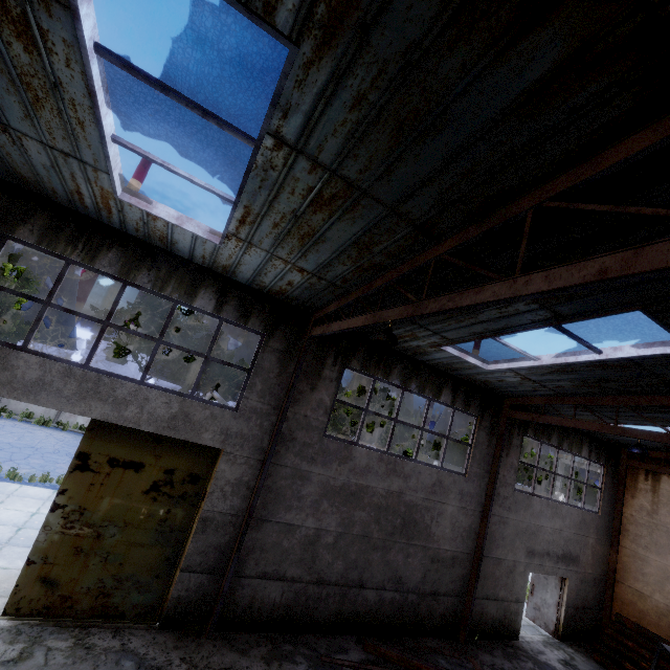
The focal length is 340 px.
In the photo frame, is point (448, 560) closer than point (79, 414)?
No

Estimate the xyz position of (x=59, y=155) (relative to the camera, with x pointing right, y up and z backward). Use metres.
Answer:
(-4.52, 2.94, -5.49)

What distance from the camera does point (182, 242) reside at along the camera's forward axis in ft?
23.9

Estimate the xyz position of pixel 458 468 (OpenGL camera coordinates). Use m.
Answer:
(16.05, -17.42, -43.72)

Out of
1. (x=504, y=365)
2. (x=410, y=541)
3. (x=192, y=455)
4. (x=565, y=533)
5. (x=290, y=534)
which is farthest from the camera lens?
(x=565, y=533)

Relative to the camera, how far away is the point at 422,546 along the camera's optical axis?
10.3 meters

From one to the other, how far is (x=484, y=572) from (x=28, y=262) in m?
105

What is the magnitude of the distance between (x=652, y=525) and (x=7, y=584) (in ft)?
69.5

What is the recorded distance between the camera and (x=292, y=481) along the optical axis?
8.74 meters

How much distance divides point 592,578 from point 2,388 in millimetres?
20476

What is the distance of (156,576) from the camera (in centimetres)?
750

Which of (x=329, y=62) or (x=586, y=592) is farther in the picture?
(x=586, y=592)

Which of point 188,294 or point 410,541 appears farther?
point 410,541

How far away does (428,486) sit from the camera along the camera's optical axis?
34.7 feet

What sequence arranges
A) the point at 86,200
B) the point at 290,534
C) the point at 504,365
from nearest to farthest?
1. the point at 86,200
2. the point at 290,534
3. the point at 504,365

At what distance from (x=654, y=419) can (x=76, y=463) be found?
15.6 metres

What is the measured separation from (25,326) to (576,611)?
110 feet

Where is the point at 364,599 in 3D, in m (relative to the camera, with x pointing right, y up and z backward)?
(0.83, -7.39, -9.37)

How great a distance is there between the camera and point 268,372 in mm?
8672

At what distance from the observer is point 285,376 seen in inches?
348

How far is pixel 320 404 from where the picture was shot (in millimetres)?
9227

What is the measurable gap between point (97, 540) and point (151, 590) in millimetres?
1663

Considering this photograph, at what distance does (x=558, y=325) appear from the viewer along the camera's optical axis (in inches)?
252
